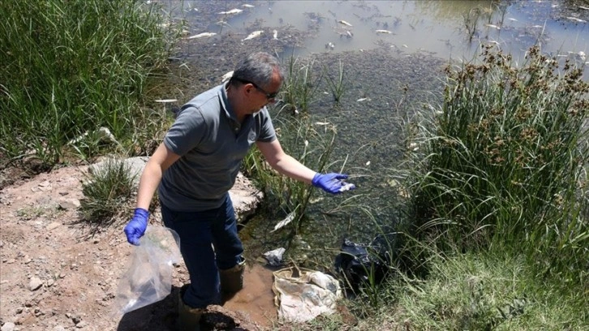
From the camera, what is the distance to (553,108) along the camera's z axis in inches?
143

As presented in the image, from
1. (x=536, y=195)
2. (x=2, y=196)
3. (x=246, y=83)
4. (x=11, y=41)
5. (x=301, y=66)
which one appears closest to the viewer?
(x=246, y=83)

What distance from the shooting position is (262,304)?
371 cm

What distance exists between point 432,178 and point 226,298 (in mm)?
1603

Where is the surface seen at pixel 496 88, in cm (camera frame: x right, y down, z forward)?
(141, -54, 379)

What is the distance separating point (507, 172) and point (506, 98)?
1.86 feet

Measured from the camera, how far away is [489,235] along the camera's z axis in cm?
344

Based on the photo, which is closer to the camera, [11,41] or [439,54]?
[11,41]

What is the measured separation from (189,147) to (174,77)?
4177 millimetres

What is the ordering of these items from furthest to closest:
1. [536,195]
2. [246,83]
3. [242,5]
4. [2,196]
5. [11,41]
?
[242,5] → [11,41] → [2,196] → [536,195] → [246,83]

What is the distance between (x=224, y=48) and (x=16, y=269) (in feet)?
14.6

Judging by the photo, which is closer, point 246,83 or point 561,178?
point 246,83

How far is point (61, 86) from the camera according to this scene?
15.8 feet

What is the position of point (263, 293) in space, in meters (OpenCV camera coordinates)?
(-0.22, 0.90, 3.81)

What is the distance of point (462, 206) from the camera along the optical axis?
3584 millimetres

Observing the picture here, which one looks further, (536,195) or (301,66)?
(301,66)

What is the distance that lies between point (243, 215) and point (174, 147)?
195cm

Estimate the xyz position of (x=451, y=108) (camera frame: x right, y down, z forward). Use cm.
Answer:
(110, -40, 381)

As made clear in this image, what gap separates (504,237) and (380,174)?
1688 mm

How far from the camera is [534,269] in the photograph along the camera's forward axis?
3080 mm

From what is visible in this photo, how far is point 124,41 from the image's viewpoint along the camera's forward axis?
5.77m

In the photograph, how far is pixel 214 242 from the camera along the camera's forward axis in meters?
3.27

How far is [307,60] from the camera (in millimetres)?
6852
